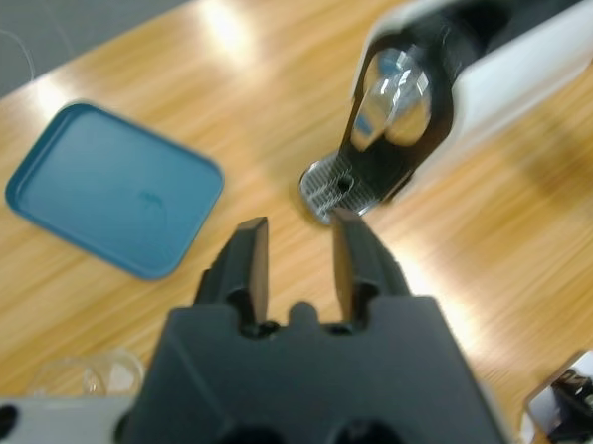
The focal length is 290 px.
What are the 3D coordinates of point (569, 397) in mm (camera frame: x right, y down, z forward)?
(299, 192, 302)

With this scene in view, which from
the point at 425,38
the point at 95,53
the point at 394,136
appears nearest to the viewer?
the point at 425,38

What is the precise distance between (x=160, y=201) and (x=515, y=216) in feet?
1.47

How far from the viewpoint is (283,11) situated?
45.0 centimetres

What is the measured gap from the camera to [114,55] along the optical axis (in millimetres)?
421

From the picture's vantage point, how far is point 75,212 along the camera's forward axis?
0.36 metres

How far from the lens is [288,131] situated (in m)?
0.40

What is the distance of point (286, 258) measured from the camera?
35.5 centimetres

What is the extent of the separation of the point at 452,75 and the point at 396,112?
0.123 ft

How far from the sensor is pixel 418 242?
0.36m

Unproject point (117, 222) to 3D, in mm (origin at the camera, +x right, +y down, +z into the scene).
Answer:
(-218, 1, 360)

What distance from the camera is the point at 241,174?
38.2 cm

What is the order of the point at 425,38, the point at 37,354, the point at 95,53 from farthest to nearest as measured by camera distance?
the point at 95,53, the point at 37,354, the point at 425,38

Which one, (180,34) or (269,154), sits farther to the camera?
(180,34)

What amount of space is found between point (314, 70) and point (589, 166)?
0.40m

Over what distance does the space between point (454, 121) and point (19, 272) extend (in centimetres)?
47.3

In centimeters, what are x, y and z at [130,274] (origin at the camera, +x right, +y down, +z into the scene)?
(-19.6, 6.2, 34.5)

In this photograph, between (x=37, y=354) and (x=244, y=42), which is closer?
(x=37, y=354)

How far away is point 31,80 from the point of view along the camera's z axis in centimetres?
129.3

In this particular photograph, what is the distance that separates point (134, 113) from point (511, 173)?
50.1 cm

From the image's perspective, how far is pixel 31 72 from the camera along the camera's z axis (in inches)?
51.36

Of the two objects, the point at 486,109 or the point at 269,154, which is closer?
the point at 486,109

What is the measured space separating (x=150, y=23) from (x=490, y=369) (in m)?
0.63
